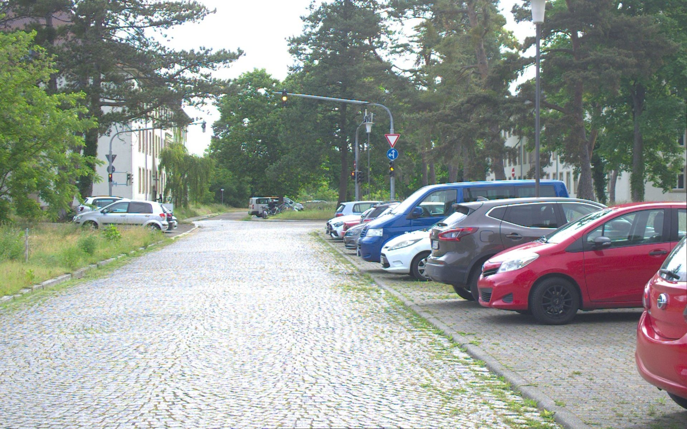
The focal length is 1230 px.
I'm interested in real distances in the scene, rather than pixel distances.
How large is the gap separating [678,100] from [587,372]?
167 feet

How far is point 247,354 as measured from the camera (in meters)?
12.0

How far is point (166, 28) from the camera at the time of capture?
71986 millimetres

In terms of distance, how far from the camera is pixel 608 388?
1022 cm

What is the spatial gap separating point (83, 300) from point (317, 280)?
5.87 m

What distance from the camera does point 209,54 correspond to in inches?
2732

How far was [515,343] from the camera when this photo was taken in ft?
44.1

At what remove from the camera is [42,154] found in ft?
156

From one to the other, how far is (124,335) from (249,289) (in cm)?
678

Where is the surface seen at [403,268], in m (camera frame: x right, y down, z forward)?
(1.24, 1.15, 24.22)

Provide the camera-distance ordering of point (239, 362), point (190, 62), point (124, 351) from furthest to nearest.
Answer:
point (190, 62), point (124, 351), point (239, 362)

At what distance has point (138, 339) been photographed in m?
13.3

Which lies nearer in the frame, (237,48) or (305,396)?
(305,396)

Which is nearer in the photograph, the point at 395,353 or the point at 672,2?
the point at 395,353

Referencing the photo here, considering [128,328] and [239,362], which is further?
[128,328]

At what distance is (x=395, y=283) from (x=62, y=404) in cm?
1458

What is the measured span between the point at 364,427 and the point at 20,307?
35.8ft

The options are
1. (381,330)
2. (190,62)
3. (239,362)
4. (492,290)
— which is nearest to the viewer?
(239,362)

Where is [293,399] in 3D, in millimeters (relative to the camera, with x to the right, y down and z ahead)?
(-360, 1417, 9249)

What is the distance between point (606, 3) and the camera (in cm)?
4880

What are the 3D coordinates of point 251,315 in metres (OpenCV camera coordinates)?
(-1.16, 1.35, 15.88)

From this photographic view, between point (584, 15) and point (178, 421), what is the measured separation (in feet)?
145

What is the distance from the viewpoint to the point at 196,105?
220 ft
